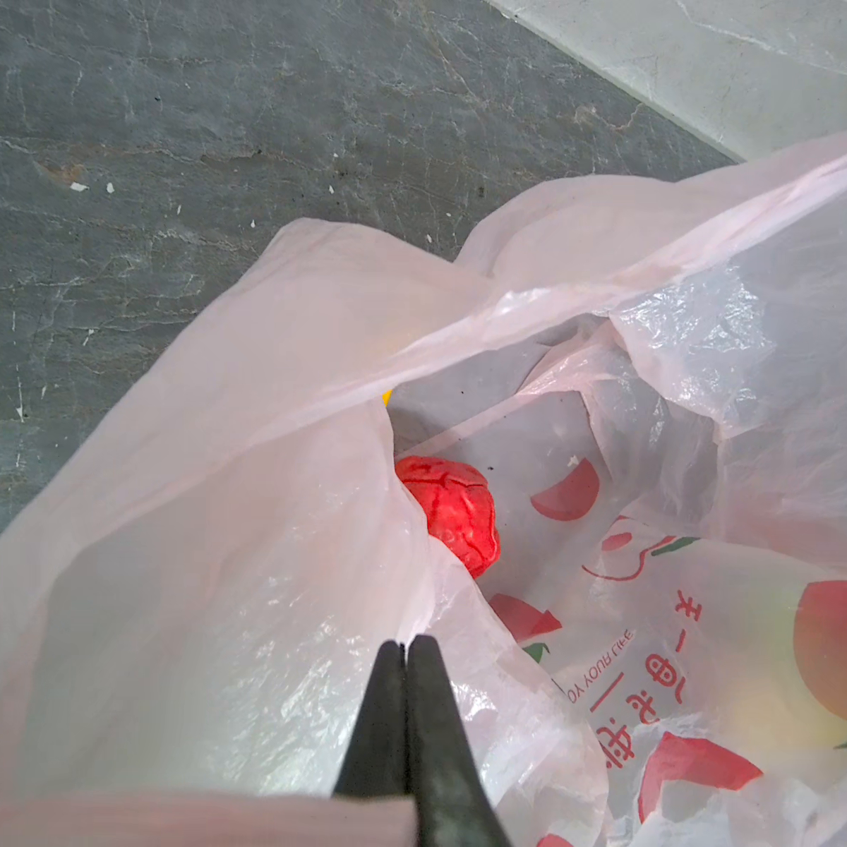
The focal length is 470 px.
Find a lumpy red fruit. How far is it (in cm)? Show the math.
Location: (449, 486)
Opposite edges: (430, 457), (490, 565)
Apparent size = √((490 - 430)² + (565 - 457)²) = 124 px
Physical size ≈ 6.1 cm
Depth = focal length · physical size / apparent size = 470 · 6.1 / 124 = 23.1 cm
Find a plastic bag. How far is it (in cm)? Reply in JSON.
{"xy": [769, 357], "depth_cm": 20.0}
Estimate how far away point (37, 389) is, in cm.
22.4
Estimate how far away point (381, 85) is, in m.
0.340
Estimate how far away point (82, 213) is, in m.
0.245
